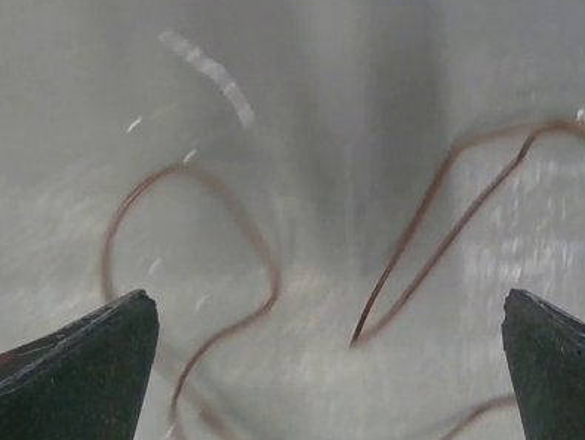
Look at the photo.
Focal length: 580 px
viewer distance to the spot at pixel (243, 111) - 19.3 centimetres
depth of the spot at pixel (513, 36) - 17.6 centimetres
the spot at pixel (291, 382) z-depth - 21.5 centimetres
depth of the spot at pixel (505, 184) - 18.7 centimetres
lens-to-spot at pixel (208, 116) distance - 19.5 centimetres
